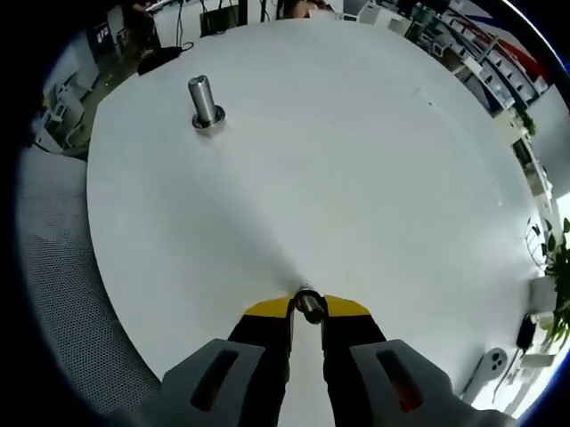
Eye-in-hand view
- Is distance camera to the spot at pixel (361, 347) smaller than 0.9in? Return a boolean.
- false
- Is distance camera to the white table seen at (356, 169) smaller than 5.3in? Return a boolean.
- false
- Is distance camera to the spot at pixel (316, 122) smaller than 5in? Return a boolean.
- false
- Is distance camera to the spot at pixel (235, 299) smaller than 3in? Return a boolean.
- false
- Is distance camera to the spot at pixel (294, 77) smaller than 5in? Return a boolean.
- false
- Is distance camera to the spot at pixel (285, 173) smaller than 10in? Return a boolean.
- true
